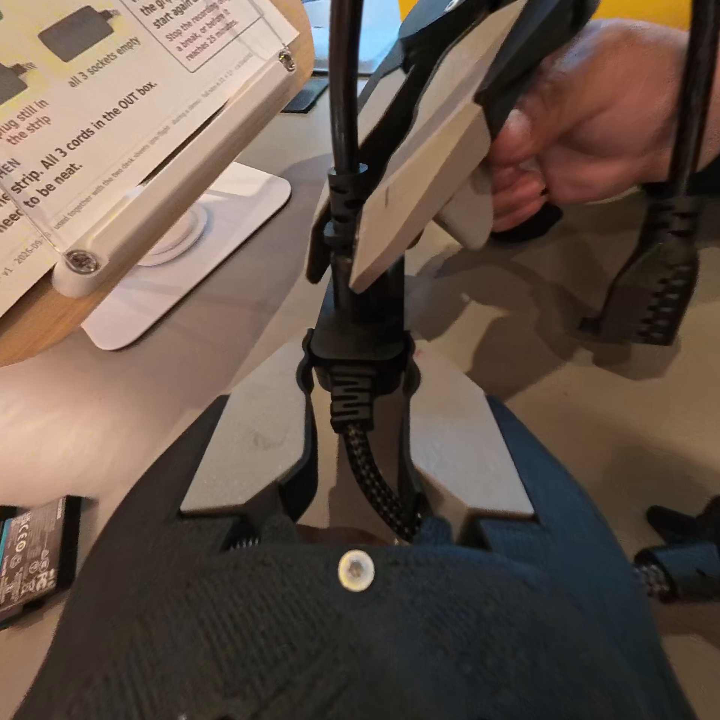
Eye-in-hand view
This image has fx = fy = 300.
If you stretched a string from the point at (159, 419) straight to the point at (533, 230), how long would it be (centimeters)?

Somewhere around 27.8 centimeters.

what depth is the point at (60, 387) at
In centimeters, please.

Close to 24.3 centimeters.

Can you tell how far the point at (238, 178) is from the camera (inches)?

12.7 inches from the camera.

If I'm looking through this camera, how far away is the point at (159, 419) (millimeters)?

Roughly 207 millimeters from the viewpoint.

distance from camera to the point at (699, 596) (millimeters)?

Approximately 88 millimeters.

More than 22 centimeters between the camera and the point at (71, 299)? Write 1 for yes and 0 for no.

0

